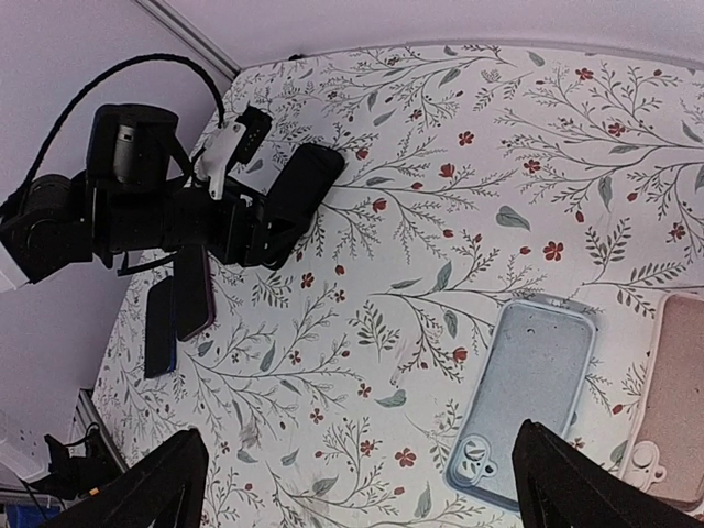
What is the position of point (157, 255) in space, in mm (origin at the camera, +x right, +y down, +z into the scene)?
(-324, -11, 564)

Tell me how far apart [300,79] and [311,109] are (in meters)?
0.087

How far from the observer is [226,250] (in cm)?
33.6

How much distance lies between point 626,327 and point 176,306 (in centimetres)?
50.7

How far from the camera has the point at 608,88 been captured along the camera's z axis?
27.4cm

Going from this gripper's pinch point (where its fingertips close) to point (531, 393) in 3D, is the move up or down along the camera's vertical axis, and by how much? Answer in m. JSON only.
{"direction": "down", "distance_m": 0.042}

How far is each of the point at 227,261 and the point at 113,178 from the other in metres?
0.130

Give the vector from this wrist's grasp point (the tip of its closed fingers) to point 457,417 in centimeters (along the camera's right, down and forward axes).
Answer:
(7.7, 6.6, 16.9)

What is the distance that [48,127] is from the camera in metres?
0.454

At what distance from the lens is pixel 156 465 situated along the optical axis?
0.236 ft

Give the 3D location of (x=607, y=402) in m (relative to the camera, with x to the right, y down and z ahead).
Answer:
(0.177, 0.098, 0.209)

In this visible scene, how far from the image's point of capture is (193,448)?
91 mm

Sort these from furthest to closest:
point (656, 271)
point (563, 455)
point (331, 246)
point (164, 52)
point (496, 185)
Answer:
point (164, 52), point (331, 246), point (496, 185), point (656, 271), point (563, 455)

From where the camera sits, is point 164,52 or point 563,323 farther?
point 164,52

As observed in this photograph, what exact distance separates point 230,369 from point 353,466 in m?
0.184

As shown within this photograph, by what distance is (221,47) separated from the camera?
0.625 meters

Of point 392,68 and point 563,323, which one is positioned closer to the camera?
point 563,323

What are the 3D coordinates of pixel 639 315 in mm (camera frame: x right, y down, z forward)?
(206, 38, 215)

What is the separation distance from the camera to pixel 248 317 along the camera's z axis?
0.408 m

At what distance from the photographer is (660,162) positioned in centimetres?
23.3

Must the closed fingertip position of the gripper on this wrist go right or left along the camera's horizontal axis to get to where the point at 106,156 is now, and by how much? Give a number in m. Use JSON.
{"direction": "left", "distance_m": 0.189}

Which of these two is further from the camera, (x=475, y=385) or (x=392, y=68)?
(x=392, y=68)

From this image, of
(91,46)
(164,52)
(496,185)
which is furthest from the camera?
(164,52)

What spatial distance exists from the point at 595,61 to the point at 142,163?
1.406 feet

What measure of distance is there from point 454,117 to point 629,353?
27.2 centimetres

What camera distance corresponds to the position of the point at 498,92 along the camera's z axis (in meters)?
0.337

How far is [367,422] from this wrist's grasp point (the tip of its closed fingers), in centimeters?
22.0
